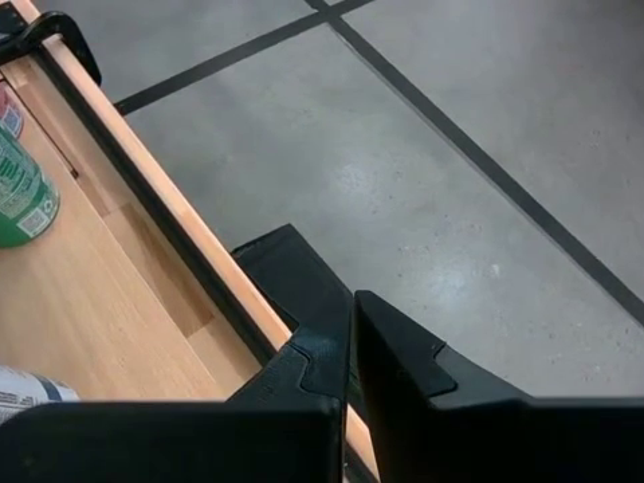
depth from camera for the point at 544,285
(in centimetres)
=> Approximately 141.5cm.
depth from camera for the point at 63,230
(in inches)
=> It's about 12.6in away.
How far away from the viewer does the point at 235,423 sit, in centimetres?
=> Roughly 3.6cm.
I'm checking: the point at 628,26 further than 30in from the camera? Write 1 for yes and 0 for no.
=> 1
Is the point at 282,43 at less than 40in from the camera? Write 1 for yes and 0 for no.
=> 0
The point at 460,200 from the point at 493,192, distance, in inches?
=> Close to 5.0in.
